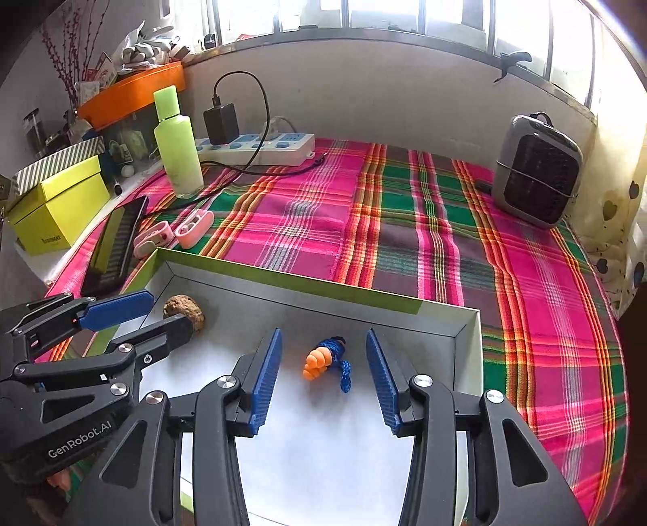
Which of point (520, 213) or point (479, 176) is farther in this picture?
point (479, 176)

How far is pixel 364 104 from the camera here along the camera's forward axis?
39.1 centimetres

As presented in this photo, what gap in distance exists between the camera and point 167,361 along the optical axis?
5.72 inches

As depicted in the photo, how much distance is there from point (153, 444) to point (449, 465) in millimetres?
77

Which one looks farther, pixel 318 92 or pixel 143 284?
pixel 318 92

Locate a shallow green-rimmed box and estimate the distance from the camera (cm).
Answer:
(282,279), 15.5 cm

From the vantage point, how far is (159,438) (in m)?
0.047

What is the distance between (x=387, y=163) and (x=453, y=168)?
111 mm

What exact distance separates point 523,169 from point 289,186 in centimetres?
28.4

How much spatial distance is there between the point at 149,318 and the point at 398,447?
0.203m

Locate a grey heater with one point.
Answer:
[537, 170]

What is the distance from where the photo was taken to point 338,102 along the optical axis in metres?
0.402

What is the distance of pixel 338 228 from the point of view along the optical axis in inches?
8.91

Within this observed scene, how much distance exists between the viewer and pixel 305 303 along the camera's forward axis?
167mm

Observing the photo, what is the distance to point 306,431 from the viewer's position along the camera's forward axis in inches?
4.71

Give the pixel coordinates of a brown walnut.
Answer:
(184, 310)

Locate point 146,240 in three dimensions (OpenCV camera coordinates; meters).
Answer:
(-0.181, -0.032, 0.212)

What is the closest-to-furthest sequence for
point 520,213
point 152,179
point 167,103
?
point 167,103, point 520,213, point 152,179

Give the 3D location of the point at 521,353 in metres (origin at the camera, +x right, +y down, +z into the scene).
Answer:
(0.149, 0.061, 0.134)

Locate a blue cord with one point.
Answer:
(345, 378)

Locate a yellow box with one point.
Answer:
(56, 202)

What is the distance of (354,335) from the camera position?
157 millimetres
